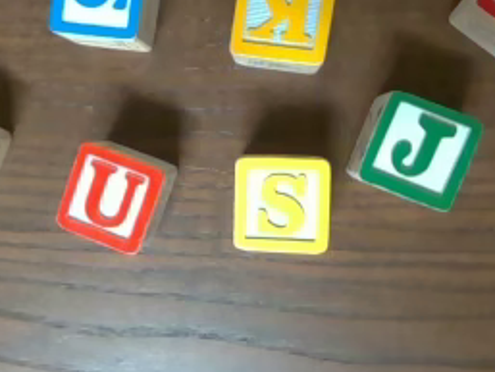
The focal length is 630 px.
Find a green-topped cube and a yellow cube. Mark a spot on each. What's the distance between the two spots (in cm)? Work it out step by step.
Green-topped cube: pixel (418, 139), depth ≈ 19.1 cm
Yellow cube: pixel (282, 216), depth ≈ 19.9 cm
Difference in the image plane ≈ 4.7 cm
Depth difference = 19.9 − 19.1 = 0.8 cm
Total distance = √(difference in the image plane² + depth difference²) = √(4.7² + 0.8²) = 4.8 cm
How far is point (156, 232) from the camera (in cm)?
23.6
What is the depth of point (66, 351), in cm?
24.4
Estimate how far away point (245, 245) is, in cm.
20.2
